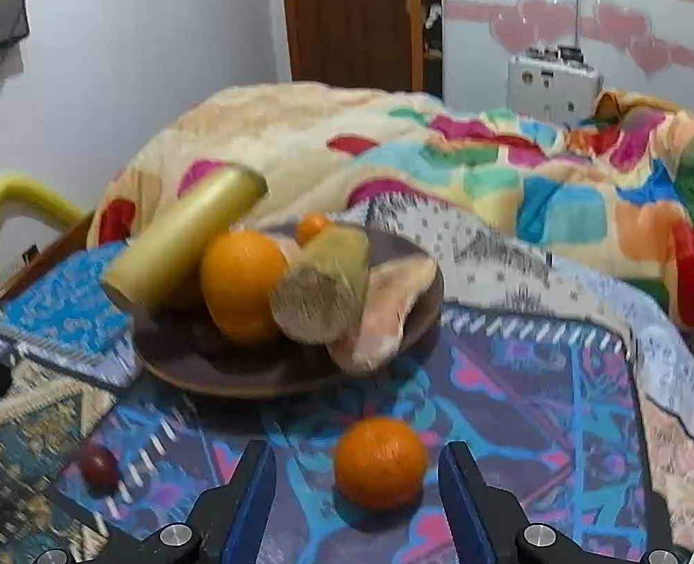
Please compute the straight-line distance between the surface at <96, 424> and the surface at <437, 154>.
I get 59 cm.
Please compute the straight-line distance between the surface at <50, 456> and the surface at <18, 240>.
I get 130 cm.
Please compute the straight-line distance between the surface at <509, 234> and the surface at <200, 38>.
I get 202 cm.
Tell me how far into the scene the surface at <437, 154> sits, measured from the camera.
The surface at <437, 154> sits about 65 cm away.
